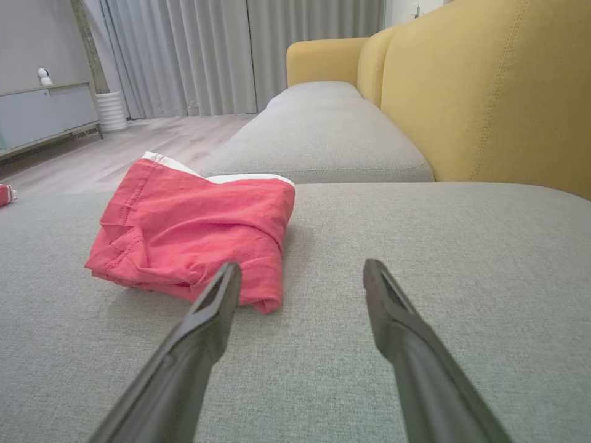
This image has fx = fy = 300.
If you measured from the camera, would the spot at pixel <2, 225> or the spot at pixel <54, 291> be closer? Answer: The spot at pixel <54, 291>.
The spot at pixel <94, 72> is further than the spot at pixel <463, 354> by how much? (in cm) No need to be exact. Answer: 297 cm.
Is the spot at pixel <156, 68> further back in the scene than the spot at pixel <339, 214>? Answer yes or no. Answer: Yes.
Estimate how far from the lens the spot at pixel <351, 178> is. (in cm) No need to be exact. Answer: 69 cm.
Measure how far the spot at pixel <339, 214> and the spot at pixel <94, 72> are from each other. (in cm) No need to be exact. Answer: 380 cm.
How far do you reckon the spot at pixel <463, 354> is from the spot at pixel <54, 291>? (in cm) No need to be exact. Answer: 33 cm.
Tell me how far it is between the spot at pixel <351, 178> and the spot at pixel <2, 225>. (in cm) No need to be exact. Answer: 61 cm.
